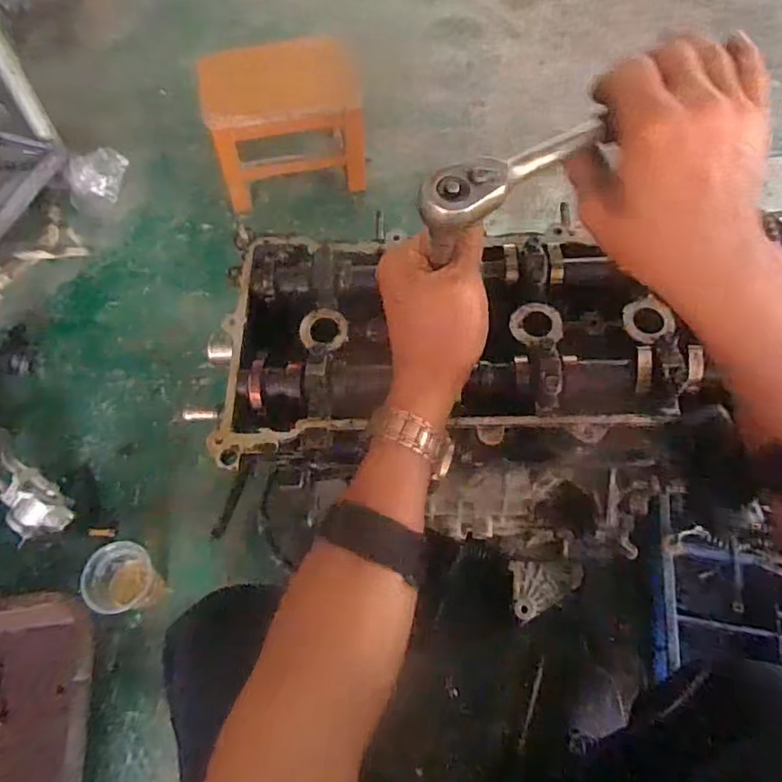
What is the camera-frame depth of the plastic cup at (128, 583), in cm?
81.8
